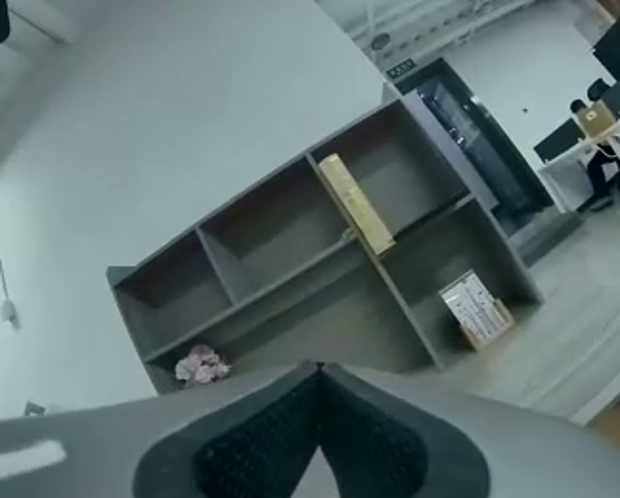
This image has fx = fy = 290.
Question: Give me the depth of point column 531, row 127. [inches] No need to be exact. Number only.
Answer: 109

Question: Please determine how far apart point column 190, row 202 and point column 531, row 127 are. [inches] No need to be exact. Number only.
Answer: 151

Question: Quick sanity check: point column 332, row 73 more than 17 inches out from the camera? Yes or no?
Answer: yes

Question: What's the as-the-crow-flies distance from point column 88, row 10 to point column 332, row 73, in inches? No need to be exact. Number only.
Answer: 63

Question: Let me know the depth of point column 190, row 202. [inches] No need to be exact. Number only.
Answer: 33

